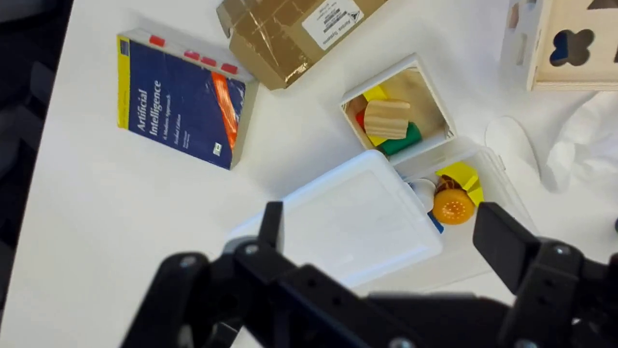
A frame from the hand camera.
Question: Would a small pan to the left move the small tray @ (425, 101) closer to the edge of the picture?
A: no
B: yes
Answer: B

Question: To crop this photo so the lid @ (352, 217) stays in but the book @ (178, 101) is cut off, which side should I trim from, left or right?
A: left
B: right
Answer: A

